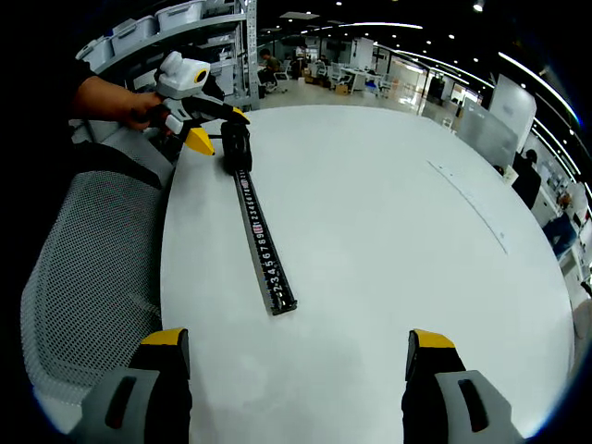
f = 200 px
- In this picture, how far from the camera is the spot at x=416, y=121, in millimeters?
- 576 millimeters
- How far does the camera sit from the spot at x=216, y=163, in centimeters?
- 33.7 centimeters
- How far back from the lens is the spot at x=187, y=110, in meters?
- 0.238 meters
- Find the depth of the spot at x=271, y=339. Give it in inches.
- 6.6 inches
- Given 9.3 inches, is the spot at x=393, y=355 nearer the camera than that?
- yep
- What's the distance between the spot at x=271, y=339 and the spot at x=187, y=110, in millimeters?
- 353 millimeters
